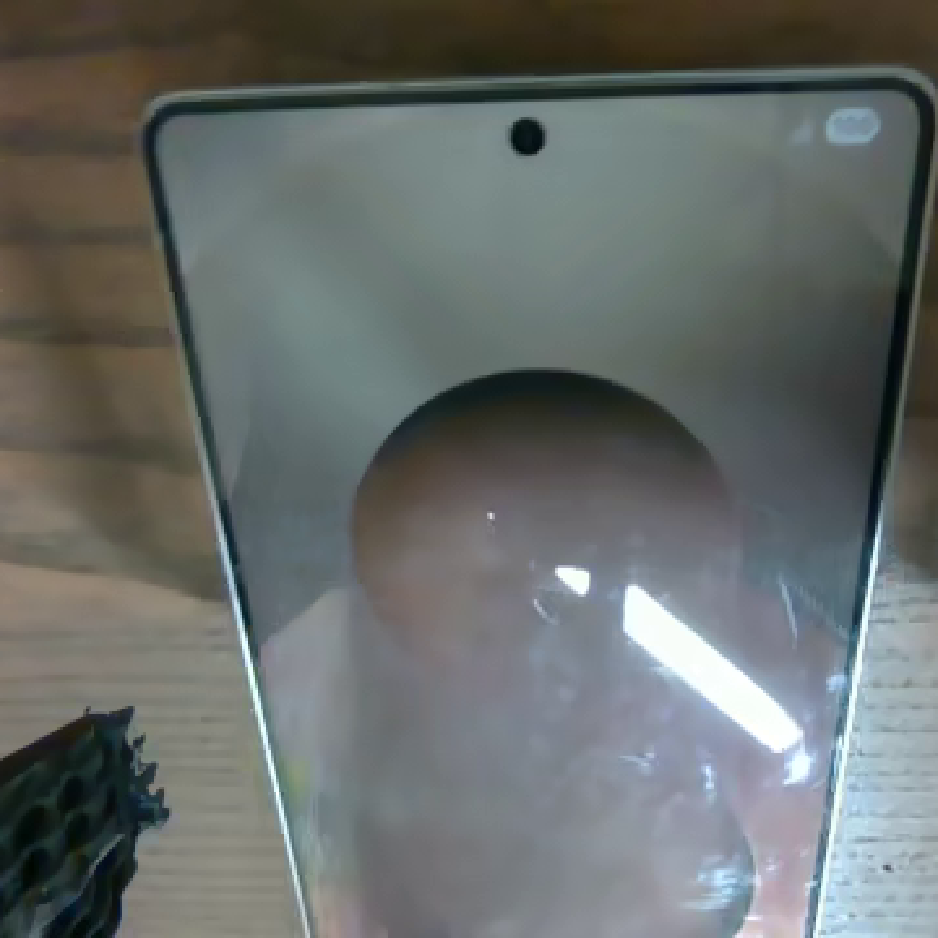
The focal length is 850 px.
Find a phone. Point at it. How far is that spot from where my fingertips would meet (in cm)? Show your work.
Where the fingertips would meet: at (532, 769), depth ≈ 9.5 cm
Phone: at (543, 287), depth ≈ 8.5 cm
Ahead = object depth - fingertip depth = 8.5 - 9.5 = -1.0 cm
Right of the fingertips ≈ 0.1 cm
Down from the fingertips ≈ -5.2 cm
Total distance = √(ahead² + right² + down²) = √((-1.0)² + 0.1² + (-5.2)²) = 5.3 cm
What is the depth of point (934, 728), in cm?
12.2
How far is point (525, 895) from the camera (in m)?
0.123
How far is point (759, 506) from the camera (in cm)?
9.6
